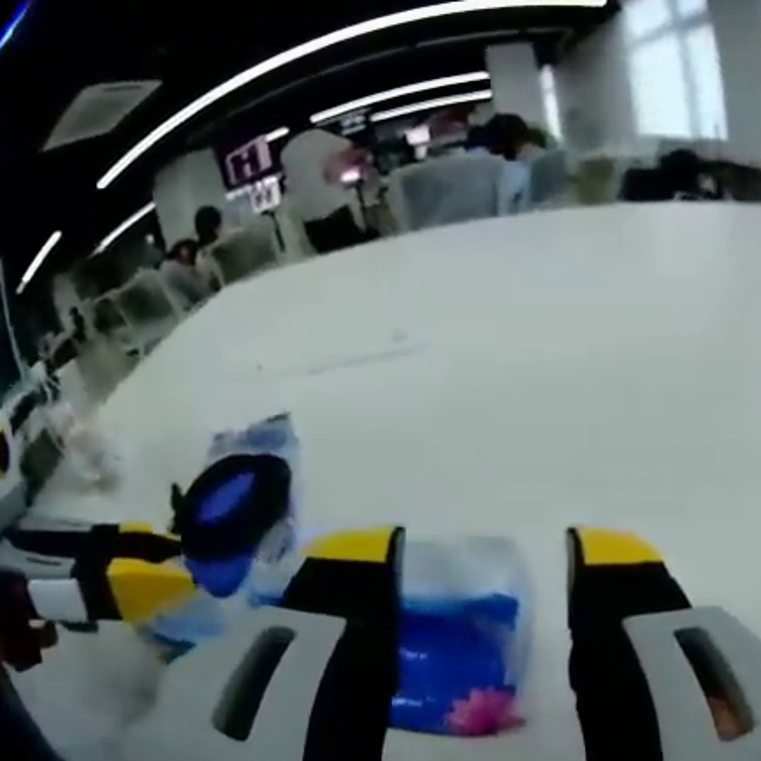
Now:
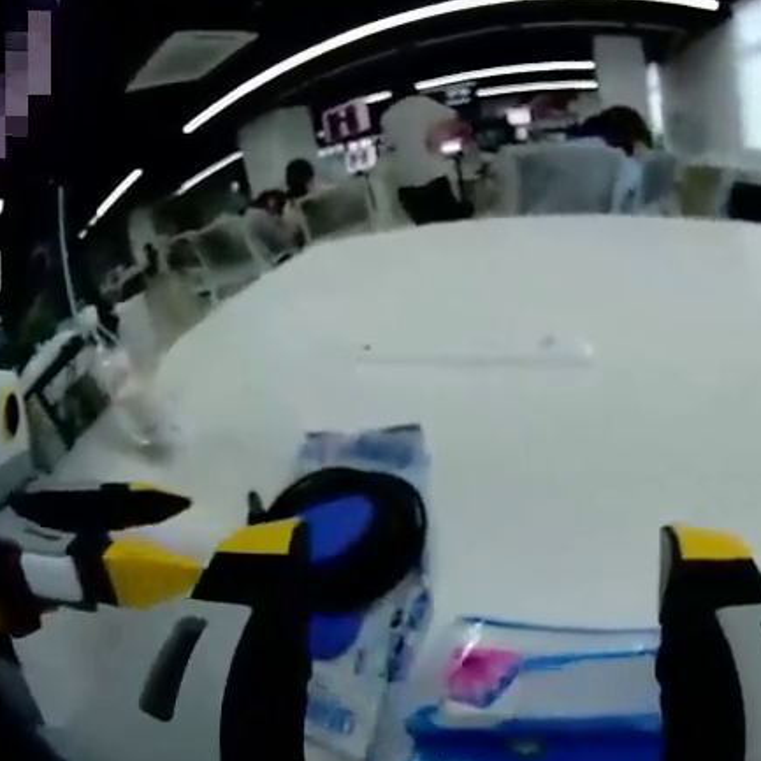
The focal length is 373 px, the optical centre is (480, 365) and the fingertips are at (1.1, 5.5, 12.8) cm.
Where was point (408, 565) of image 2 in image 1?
[274, 519]
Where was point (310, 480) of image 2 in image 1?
[212, 470]
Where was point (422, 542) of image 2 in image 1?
[289, 503]
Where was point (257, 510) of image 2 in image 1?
[176, 497]
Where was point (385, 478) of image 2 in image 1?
[266, 458]
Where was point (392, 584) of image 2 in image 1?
[261, 535]
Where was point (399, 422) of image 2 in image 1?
[276, 414]
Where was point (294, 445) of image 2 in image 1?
[206, 448]
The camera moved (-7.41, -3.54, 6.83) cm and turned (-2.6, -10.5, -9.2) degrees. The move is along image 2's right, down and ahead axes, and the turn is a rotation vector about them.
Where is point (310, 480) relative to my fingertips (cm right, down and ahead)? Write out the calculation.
In image 1: (212, 470)
Lens distortion: noticeable, but triangulation still works here
With the camera's turn undone = (212, 470) rotated by (2.6, 10.5, 9.2) degrees = (296, 408)
Parallax in y = 408 - 480 = -72 px
Pixels from centre = 408 - 365 = 43 px
Depth = (focal length · move down - pixels from centre · move ahead) / parallax = (373 · (-3.54) - 43 · 6.83) / (-72) = (-1320.42 - 293.69) / (-72) = -1614.11 / (-72) = 22.4 cm
Right of the camera ≈ -11.5 cm
Down from the camera ≈ 7.8 cm
Offset = (right, down, depth) - fingertips = (-11.5, 7.8, 22.4) - (1.1, 5.5, 12.8) = (-12.6, 2.3, 9.6) cm
If I closed now, would that point be between the fingertips? no
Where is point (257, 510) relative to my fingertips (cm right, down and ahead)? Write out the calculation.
In image 1: (176, 497)
Lens distortion: noticeable, but triangulation still works here
With the camera's turn undone = (176, 497) rotated by (2.6, 10.5, 9.2) degrees = (265, 425)
Parallax in y = 425 - 510 = -85 px
Pixels from centre = 425 - 365 = 60 px
Depth = (focal length · move down - pixels from centre · move ahead) / parallax = (373 · (-3.54) - 60 · 6.83) / (-85) = (-1320.42 - 409.8) / (-85) = -1730.22 / (-85) = 20.4 cm
Right of the camera ≈ -15.0 cm
Down from the camera ≈ 9.8 cm
Offset = (right, down, depth) - fingertips = (-15.0, 9.8, 20.4) - (1.1, 5.5, 12.8) = (-16.1, 4.3, 7.6) cm
If I closed now, would that point be between the fingertips? no
